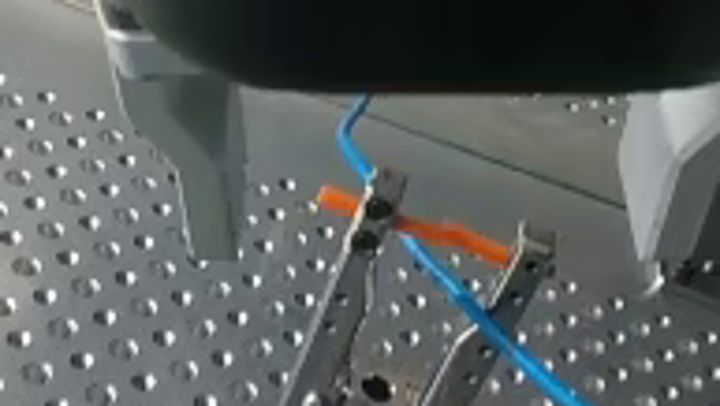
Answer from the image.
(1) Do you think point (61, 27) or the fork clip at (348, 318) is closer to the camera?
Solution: fork clip at (348, 318)
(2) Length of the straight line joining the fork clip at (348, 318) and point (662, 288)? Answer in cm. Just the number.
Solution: 30.4
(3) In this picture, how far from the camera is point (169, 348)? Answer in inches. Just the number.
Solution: 14.3
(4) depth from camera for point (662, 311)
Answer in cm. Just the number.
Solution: 46.0
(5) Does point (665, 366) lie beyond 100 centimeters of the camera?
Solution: No.
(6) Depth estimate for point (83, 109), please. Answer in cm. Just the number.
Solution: 44.1
